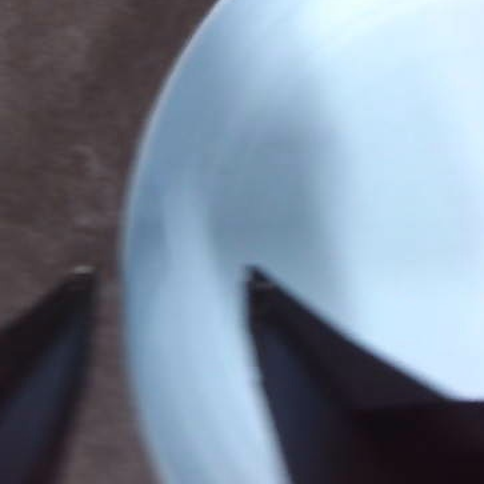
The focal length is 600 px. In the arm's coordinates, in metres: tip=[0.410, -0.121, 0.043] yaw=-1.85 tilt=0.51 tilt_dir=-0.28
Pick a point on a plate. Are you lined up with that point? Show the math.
Plate: pixel (366, 134)
Where the gripper would land: (170, 283)
Offset right in the picture ≈ 0.052 m
Offset up in the picture ≈ 0.039 m
Picture right, in the arm's axes = (cos(yaw), sin(yaw)) = (cos(-1.85), sin(-1.85)) = (-0.276, -0.961)
Picture up, in the arm's axes = (-sin(yaw), cos(yaw)) = (0.961, -0.276)
Move = offset right · picture right + offset up · picture up = 0.052 · (-0.276, -0.961) + 0.039 · (0.961, -0.276) = (0.023, -0.061) m
New position = tip + move = (0.410, -0.121) + (0.023, -0.061) = (0.433, -0.182) m
Length of the move = √(0.023² + (-0.061)²) = 0.065 m
Lined up (within 0.02 m)? 0.065 ≥ 0.02, so no
